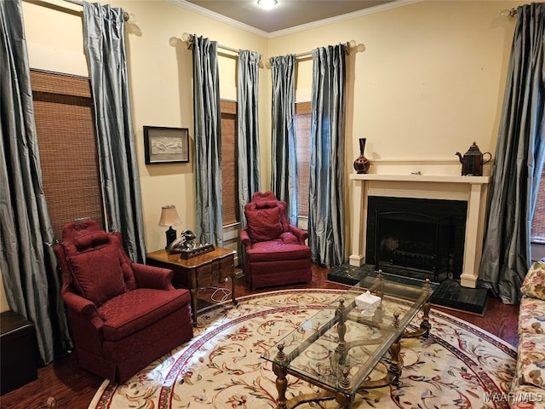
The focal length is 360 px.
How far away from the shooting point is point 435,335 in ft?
9.77

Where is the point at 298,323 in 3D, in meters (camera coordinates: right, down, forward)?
(0.23, 1.07, 3.21)

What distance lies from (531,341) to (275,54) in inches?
170

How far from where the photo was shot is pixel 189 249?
11.3ft

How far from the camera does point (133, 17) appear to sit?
3357mm

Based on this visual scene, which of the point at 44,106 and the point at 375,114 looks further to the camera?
the point at 375,114

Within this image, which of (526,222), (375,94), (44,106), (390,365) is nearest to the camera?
(390,365)

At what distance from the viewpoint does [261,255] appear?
153 inches

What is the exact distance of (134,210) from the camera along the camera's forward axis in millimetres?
3355

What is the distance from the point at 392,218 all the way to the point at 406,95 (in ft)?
4.72

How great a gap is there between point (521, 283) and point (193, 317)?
318cm

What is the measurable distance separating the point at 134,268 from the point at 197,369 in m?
1.03

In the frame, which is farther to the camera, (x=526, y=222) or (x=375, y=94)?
(x=375, y=94)

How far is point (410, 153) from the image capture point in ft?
13.4

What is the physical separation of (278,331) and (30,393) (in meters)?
1.81

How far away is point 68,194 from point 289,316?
2.22 metres

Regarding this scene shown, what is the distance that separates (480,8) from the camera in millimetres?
3549

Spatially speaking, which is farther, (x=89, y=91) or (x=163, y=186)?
(x=163, y=186)

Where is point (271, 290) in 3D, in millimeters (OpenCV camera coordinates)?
(-14, 949, 3945)

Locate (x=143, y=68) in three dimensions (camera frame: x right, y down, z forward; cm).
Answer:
(-127, -134, 350)

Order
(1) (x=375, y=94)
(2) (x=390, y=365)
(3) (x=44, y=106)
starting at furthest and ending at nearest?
(1) (x=375, y=94), (3) (x=44, y=106), (2) (x=390, y=365)

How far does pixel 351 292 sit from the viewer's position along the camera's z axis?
294cm

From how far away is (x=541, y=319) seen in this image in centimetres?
233
